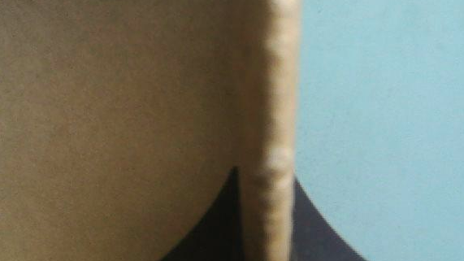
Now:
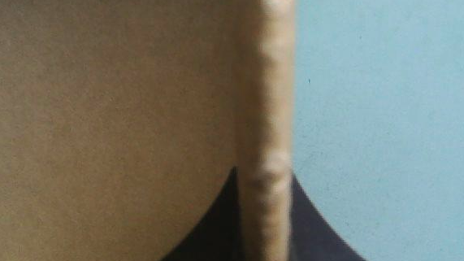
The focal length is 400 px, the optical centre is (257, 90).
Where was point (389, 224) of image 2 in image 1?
[353, 206]
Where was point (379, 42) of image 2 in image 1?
[339, 17]
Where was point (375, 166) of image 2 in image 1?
[337, 148]
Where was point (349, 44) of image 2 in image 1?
[308, 19]
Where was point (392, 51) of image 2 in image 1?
[352, 26]
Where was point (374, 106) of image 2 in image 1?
[335, 85]
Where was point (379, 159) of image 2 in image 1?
[341, 141]
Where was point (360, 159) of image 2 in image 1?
[322, 142]
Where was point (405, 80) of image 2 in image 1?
[366, 57]
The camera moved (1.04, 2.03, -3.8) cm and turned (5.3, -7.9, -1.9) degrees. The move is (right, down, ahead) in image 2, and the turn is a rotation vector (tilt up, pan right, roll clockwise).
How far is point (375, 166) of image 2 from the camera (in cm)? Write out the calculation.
Same point in image 1: (337, 148)
Lens distortion: small
With the camera's turn undone = (337, 148) rotated by (-5.3, 7.9, 1.9) degrees = (396, 193)
Shift in y = 193 - 166 = 27 px
Pixels from centre = 193 - 90 = 103 px
Depth = (focal length · move down - pixels from centre · move ahead) / shift = (400 · 2.03 - 103 · (-3.8)) / 27 = (812 - (-391.4)) / 27 = 1203.4 / 27 = 44.6 cm
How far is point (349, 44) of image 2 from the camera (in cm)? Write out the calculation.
Same point in image 1: (308, 19)
Lens distortion: small
With the camera's turn undone = (308, 19) rotated by (-5.3, 7.9, 1.9) degrees = (366, 58)
Shift in x = 366 - 349 = 17 px
Pixels from centre = 366 - 257 = 109 px
Depth = (focal length · move right - pixels from centre · move ahead) / shift = (400 · 1.04 - 109 · (-3.8)) / 17 = (416 - (-414.2)) / 17 = 830.2 / 17 = 48.8 cm
